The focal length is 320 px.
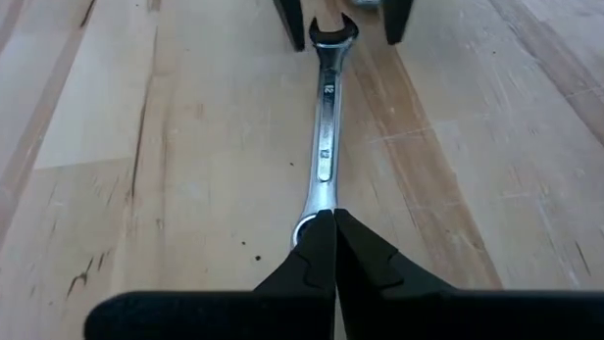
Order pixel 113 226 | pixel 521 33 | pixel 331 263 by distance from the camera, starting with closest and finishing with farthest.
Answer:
pixel 331 263 < pixel 113 226 < pixel 521 33

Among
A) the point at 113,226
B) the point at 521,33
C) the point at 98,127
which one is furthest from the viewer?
the point at 521,33

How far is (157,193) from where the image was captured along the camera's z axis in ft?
0.388

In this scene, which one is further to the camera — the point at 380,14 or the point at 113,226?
the point at 380,14

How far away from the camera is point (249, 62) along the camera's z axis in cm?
15.2

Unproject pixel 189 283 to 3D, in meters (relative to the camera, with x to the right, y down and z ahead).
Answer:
(-0.036, 0.036, 0.102)

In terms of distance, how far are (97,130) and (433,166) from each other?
136 millimetres

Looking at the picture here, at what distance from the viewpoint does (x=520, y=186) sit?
115 millimetres

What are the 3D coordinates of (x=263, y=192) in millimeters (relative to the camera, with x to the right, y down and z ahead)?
(-14, 8, 117)

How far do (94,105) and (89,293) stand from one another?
0.269 ft

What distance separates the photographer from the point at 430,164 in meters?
0.121

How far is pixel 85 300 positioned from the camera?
100 millimetres

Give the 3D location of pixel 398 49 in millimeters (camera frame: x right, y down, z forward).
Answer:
(46, -57, 153)

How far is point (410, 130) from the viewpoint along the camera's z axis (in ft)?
0.424

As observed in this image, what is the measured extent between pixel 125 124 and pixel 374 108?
0.105 metres

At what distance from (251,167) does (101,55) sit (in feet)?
0.335

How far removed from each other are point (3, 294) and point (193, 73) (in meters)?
0.106

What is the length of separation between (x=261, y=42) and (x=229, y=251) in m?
0.104

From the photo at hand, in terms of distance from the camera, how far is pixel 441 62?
14.8 cm

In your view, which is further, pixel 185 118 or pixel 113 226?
pixel 185 118

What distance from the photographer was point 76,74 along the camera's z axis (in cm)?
15.1

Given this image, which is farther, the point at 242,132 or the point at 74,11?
the point at 74,11

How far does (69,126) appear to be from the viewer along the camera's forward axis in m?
0.136
